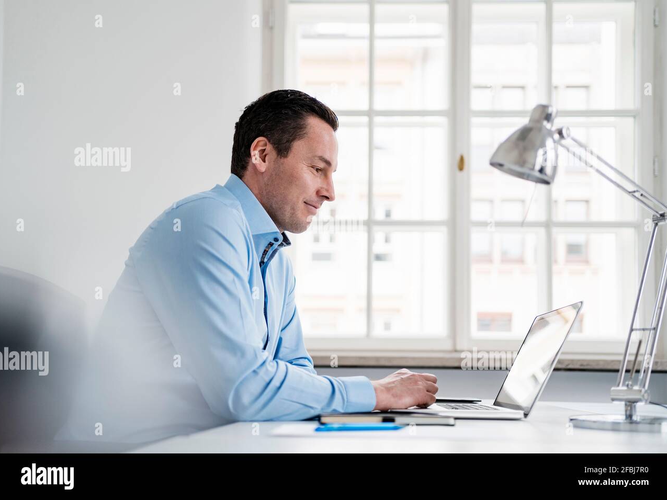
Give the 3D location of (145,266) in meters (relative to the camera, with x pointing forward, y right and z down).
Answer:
(1.26, -0.36, 0.03)

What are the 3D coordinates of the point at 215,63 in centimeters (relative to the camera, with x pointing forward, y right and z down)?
(254, -46, -73)

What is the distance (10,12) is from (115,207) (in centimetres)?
86

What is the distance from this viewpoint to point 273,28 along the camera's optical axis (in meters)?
2.61

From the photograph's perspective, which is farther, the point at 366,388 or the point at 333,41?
the point at 333,41

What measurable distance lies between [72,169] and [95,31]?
0.56 meters

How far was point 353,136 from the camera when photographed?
124 inches

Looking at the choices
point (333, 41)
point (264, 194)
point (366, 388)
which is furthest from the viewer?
point (333, 41)

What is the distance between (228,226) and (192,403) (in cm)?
35

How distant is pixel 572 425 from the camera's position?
3.57 ft

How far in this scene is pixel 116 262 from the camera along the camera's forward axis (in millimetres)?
2547

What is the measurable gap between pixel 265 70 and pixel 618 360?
1745 mm

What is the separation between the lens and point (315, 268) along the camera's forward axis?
14.8 meters

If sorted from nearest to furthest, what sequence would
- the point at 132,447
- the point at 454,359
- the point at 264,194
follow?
the point at 132,447 < the point at 264,194 < the point at 454,359

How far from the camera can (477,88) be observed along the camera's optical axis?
2.85 meters

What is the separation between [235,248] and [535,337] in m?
0.71

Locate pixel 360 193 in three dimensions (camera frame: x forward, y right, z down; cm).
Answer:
(1573, 66, -138)

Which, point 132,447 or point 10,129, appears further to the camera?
point 10,129

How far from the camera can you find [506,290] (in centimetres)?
1545

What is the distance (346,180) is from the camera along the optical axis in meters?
14.9

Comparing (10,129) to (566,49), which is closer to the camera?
(10,129)

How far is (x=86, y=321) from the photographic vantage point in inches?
95.8

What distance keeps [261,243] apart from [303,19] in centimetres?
155
